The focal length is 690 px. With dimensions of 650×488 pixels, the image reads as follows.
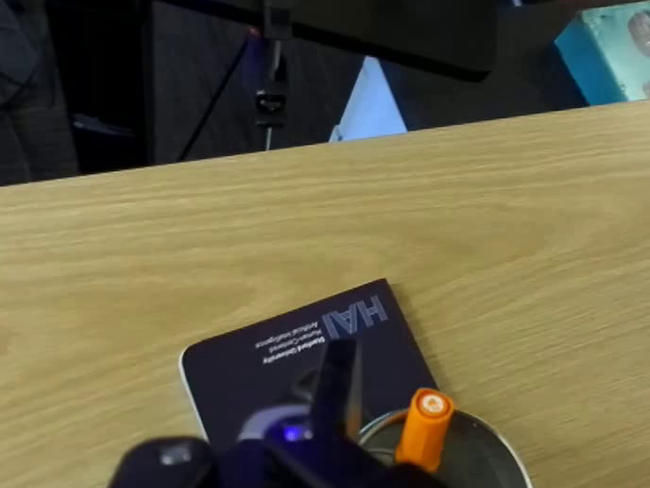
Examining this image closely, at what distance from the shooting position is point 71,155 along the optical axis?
1289 mm

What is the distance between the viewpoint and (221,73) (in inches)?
55.22

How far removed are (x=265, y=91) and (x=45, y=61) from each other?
968 millimetres

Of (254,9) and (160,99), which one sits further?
(160,99)

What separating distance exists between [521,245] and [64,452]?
30.3cm

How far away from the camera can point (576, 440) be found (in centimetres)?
41.9

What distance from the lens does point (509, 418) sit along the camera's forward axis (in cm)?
41.5

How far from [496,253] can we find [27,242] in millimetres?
281

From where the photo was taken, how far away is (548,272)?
0.464m

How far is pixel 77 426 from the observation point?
14.42 inches

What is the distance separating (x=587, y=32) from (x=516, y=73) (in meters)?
0.097

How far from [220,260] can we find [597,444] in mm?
262

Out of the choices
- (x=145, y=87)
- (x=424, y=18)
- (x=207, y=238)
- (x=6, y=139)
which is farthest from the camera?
(x=6, y=139)

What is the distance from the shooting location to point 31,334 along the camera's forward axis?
0.379 meters

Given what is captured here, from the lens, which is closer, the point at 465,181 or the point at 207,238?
the point at 207,238

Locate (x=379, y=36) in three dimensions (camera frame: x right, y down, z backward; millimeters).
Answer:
(41, -151, -513)

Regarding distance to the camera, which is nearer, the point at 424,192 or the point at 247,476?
the point at 247,476

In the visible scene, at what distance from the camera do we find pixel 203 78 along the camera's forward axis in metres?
1.398

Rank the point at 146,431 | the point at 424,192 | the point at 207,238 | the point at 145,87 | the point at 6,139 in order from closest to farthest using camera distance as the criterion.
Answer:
the point at 146,431 → the point at 207,238 → the point at 424,192 → the point at 145,87 → the point at 6,139

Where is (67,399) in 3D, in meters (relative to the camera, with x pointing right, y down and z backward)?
(-0.129, 0.079, -0.370)

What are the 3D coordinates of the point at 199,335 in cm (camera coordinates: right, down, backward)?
(-6.8, 5.1, -39.7)

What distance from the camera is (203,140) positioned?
54.17 inches
